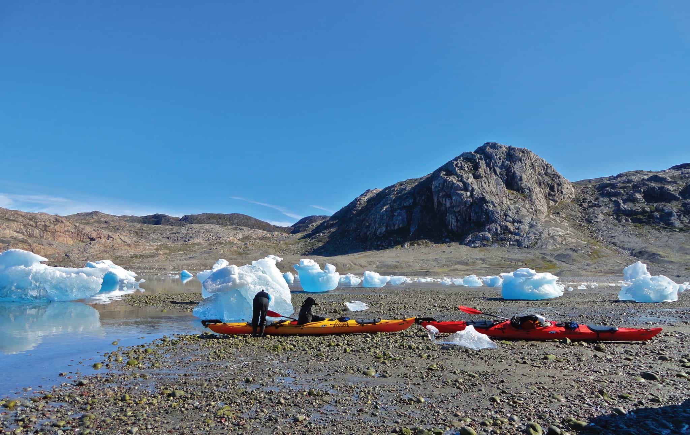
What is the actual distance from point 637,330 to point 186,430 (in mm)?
12397

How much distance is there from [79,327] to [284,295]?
308 inches

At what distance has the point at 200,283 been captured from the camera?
146 feet

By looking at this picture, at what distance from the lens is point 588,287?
121 feet

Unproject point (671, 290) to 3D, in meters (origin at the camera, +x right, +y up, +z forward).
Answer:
(17.84, -3.99, 23.20)

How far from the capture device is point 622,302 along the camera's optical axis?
24406 mm

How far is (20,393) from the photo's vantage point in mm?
7875

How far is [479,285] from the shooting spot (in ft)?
130

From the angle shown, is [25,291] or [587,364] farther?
[25,291]

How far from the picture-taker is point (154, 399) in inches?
286

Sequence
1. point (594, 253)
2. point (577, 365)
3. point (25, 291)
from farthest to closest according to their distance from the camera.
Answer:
point (594, 253), point (25, 291), point (577, 365)

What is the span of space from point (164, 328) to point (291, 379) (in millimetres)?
8981

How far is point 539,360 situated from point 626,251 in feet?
243

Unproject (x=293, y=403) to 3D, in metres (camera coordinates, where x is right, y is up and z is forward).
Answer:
(-0.87, -3.15, 7.19)

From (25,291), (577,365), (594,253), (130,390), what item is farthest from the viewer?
(594,253)

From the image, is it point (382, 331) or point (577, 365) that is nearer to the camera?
point (577, 365)

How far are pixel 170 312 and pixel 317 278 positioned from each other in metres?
14.2

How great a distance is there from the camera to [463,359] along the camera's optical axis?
10344 millimetres

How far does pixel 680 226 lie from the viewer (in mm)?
76688

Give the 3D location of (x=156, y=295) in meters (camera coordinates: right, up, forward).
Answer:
(-12.99, -5.40, 29.25)

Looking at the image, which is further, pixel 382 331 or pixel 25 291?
pixel 25 291

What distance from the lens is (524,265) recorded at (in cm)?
6253

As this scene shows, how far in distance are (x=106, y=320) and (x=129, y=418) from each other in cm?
1370
